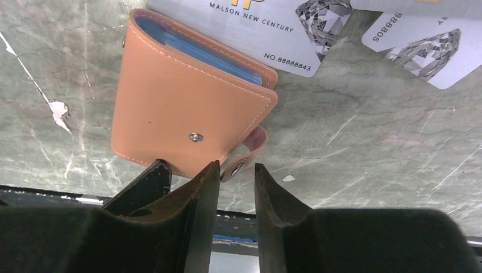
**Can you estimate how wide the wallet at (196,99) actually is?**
Just about 78 millimeters.

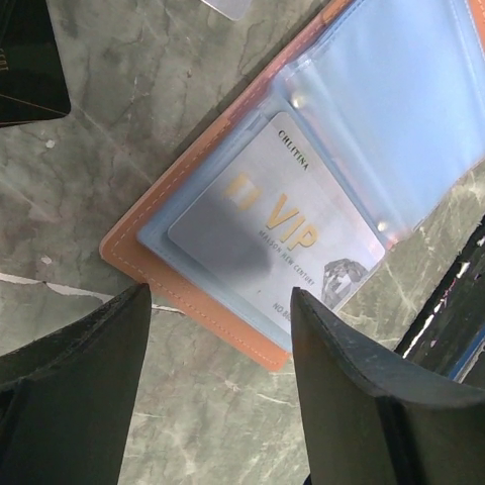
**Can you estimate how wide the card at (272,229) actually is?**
Just about 55 millimeters.

